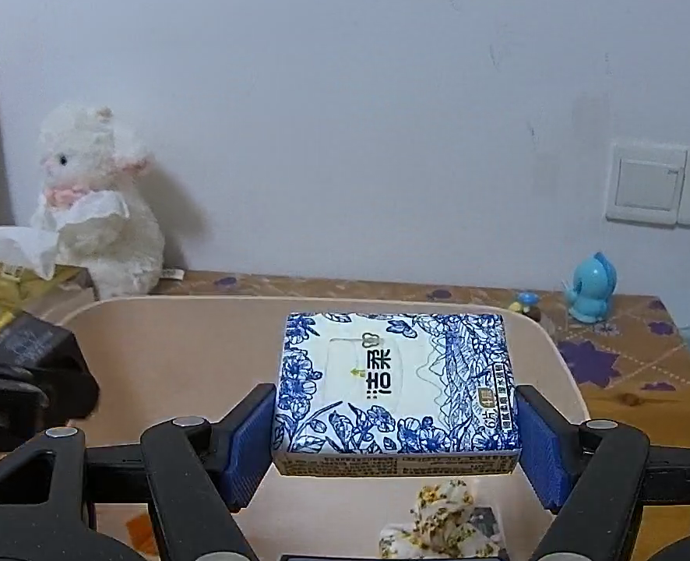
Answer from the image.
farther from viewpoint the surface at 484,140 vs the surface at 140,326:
the surface at 484,140
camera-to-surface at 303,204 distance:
0.656 m
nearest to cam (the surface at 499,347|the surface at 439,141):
the surface at 499,347
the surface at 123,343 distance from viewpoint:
0.374 m
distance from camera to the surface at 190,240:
0.706 m
